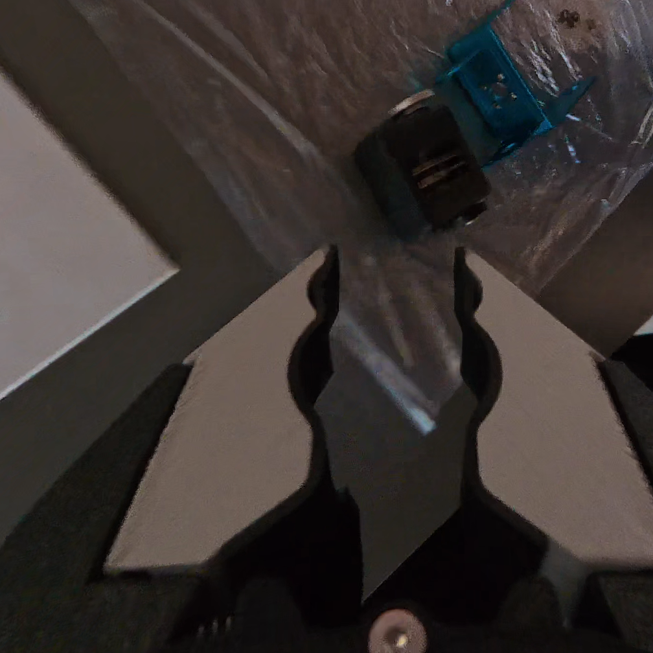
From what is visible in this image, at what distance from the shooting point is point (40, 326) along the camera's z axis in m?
0.146

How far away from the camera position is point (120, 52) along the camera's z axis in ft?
0.531

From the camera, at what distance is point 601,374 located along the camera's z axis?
85 millimetres

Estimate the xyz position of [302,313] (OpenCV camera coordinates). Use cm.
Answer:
(-0.3, -0.3, 10.7)

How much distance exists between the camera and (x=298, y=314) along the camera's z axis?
0.107 metres

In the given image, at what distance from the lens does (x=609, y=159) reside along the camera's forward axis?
273mm

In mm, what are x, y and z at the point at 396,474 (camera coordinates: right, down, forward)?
(27, 52, 188)

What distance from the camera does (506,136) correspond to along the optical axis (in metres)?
0.230

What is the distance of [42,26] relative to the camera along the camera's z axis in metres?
0.154

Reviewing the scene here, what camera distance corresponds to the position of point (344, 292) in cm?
18.7

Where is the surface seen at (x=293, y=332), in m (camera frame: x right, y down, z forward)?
(-0.005, 0.001, 0.102)

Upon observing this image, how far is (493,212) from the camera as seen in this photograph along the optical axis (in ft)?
0.740
